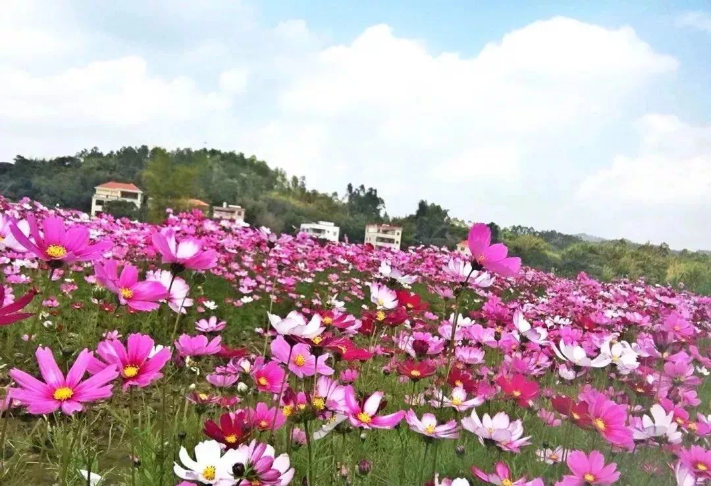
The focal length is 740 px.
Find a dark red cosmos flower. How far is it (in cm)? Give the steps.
Location: (230, 429)
Edges: (204, 431), (251, 427)
Span in the image = √((251 - 204)² + (431 - 427)²) = 47 px
Physical span ≈ 5.6 cm
Depth = focal length × physical span / span in the image = 740 × 5.6 / 47 = 88.2 cm
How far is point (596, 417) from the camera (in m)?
1.027
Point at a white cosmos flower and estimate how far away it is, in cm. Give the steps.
Location: (296, 325)
Edges: (269, 321), (325, 328)
Span in the image = √((325 - 269)² + (328 - 321)²) = 56 px
Physical span ≈ 6.9 cm
Depth = focal length × physical span / span in the image = 740 × 6.9 / 56 = 91.2 cm
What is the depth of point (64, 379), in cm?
84.5
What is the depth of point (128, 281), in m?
0.966
